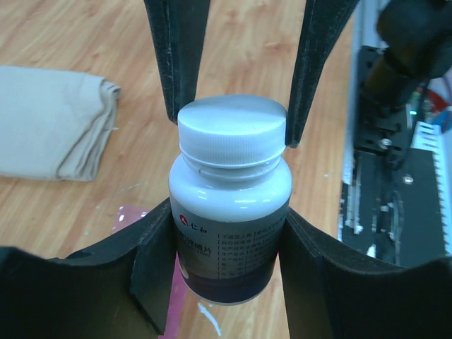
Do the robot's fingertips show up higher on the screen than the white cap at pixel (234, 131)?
no
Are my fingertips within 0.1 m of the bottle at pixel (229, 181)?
yes
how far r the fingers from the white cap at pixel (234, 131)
7.1 cm
